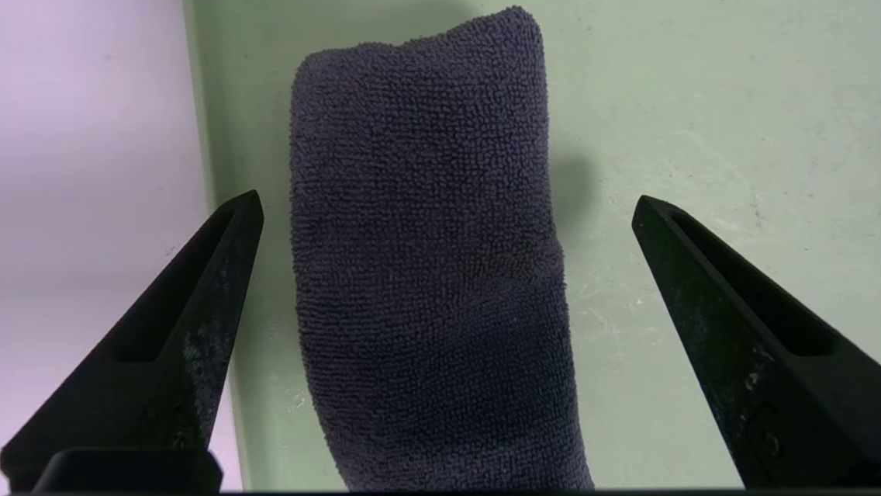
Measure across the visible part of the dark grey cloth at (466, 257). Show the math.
Real size ≈ 6.1 cm
Endpoints: (296, 276), (560, 247)
Size in pixels = sqrt((560 - 296)^2 + (276 - 247)^2) = 266 px
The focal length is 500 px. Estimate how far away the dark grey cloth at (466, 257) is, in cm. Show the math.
Distance = focal length * real size / size in pixels = 500 * 6.1 / 266 = 11.5 cm
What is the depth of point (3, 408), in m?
0.171
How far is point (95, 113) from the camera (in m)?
0.152
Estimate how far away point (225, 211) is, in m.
0.110
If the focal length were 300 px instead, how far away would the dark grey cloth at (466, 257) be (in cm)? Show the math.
Distance = focal length * real size / size in pixels = 300 * 6.1 / 266 = 6.9 cm
